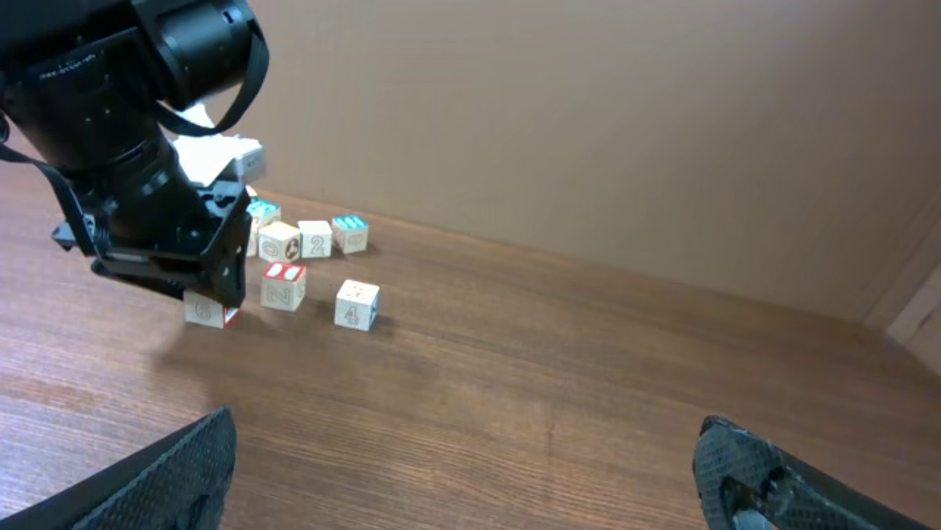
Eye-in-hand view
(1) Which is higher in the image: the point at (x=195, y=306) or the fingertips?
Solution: In the image, the point at (x=195, y=306) appears higher than the fingertips.
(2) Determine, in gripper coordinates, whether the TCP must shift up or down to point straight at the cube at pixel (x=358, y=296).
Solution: It's down in the gripper's frame.
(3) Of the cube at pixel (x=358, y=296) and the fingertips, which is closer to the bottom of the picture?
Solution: The fingertips are closer to the bottom edge than the cube at pixel (x=358, y=296).
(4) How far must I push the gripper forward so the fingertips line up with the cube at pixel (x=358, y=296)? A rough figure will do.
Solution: The cube at pixel (x=358, y=296): 0.28 m.
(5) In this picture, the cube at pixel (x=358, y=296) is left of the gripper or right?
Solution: That's left.
